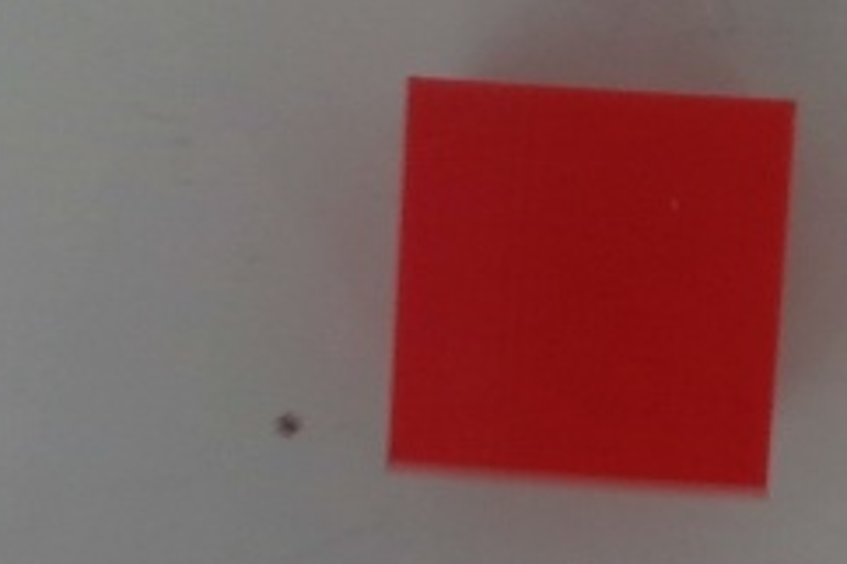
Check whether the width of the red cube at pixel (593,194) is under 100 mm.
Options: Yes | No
Yes
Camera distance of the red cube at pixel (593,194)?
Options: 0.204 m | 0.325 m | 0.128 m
0.204 m
